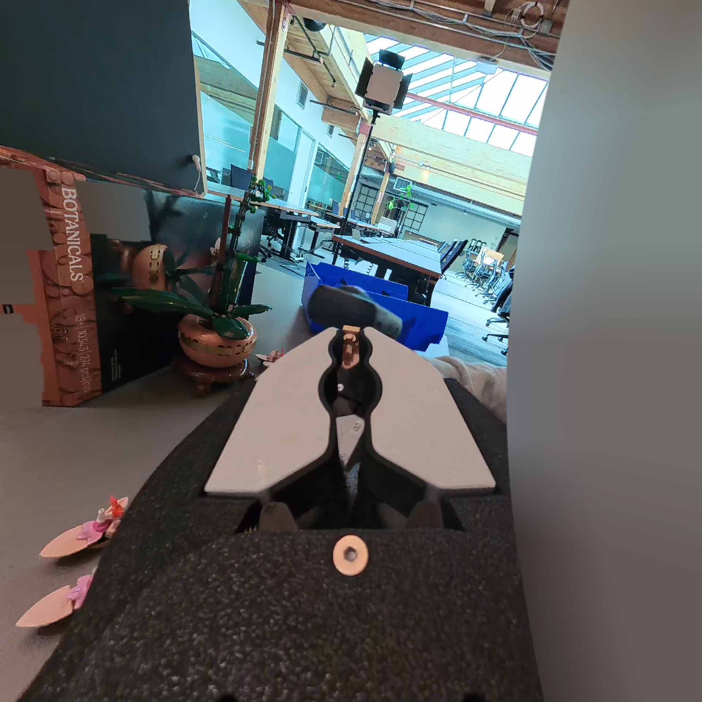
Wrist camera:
Work out how much farther the pink pot at (216, 338) lies from the camera than point (269, 416) does. I need it in cm.
Answer: 22.5 cm.
Work out how much farther the blue bin at (422, 323) lies from the camera than point (52, 592) does. I need it in cm.
Answer: 44.4 cm.
Work out how much farther point (14, 34) lies from the camera than point (293, 568) does. I need it in cm.
Answer: 19.3 cm.
